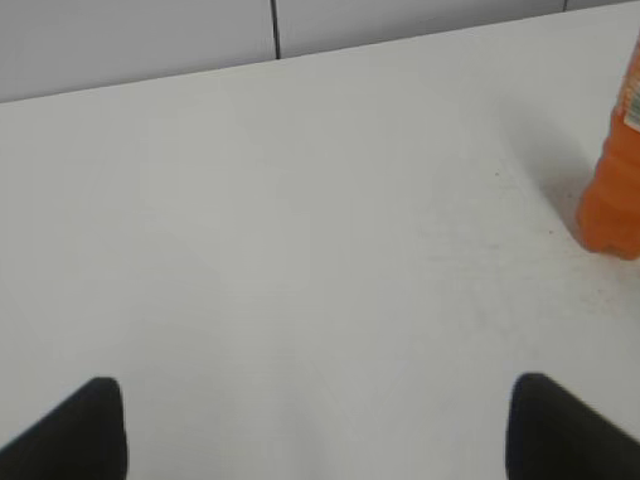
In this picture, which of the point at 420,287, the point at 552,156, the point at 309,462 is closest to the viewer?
the point at 309,462

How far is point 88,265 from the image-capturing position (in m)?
0.501

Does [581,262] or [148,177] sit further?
[148,177]

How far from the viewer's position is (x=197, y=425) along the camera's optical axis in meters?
0.391

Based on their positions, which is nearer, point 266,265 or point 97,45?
point 266,265

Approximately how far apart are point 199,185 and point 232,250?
0.097 meters

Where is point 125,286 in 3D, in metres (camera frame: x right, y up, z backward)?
(-0.153, -0.037, -0.482)

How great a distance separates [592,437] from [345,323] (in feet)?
1.176

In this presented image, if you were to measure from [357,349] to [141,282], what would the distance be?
7.09 inches

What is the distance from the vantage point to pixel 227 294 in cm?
47.2

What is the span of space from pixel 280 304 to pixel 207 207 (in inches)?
5.39

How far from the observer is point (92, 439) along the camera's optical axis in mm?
98

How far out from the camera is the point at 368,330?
0.440 meters

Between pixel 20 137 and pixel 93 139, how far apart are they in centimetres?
8.1

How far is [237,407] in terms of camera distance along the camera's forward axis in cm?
39.9

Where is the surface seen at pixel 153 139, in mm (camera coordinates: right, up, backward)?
(-171, 104, -632)

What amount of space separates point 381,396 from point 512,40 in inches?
20.37

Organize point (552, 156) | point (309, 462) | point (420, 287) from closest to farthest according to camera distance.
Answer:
point (309, 462) < point (420, 287) < point (552, 156)

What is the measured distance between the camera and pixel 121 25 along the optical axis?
2.269 ft

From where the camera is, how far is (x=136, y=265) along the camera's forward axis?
499mm

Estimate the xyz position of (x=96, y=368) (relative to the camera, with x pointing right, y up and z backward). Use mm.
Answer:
(-155, -89, -426)

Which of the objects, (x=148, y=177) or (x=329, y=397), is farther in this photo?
(x=148, y=177)

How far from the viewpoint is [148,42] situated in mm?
712
